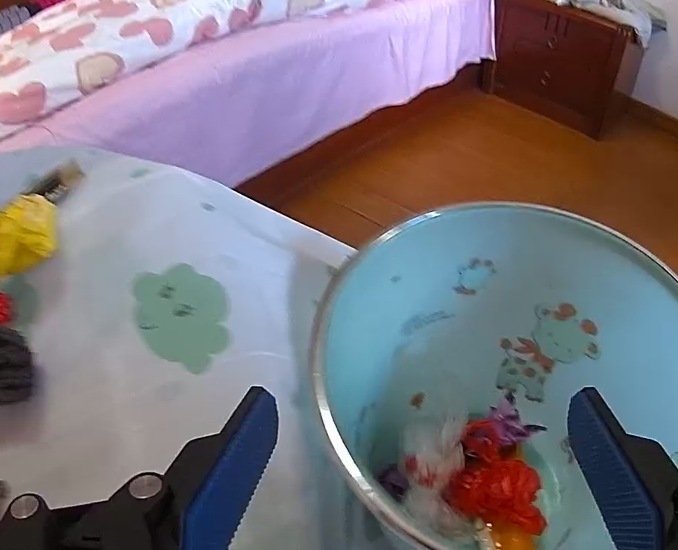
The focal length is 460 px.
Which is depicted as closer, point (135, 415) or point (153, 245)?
point (135, 415)

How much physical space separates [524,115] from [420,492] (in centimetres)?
166.4

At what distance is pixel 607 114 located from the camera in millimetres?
1448

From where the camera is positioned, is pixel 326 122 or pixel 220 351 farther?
pixel 326 122

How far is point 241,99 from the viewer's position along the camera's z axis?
0.988 m

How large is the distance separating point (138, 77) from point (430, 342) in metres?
0.843

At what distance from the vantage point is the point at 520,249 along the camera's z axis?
28.9cm

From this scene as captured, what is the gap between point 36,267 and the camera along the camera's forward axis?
235mm

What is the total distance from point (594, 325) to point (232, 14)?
1043 mm

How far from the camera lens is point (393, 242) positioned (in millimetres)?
260

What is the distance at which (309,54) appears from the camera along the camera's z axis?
41.56 inches

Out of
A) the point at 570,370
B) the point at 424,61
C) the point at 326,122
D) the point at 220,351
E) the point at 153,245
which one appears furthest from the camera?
the point at 424,61

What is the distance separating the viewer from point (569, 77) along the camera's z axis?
57.18 inches

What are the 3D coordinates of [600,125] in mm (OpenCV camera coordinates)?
(953, -567, 1465)

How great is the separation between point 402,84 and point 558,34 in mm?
643

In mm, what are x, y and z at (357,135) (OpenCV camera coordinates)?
(49, -424, 1375)

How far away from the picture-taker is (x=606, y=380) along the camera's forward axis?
287 mm

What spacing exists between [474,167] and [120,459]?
4.541 feet

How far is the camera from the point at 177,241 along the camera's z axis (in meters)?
0.235

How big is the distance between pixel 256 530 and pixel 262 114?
103.9 cm

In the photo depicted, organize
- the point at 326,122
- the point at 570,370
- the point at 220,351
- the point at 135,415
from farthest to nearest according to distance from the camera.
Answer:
the point at 326,122
the point at 570,370
the point at 220,351
the point at 135,415

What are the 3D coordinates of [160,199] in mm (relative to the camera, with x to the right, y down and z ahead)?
(-106, -43, 258)

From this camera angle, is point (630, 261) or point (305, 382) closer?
point (305, 382)
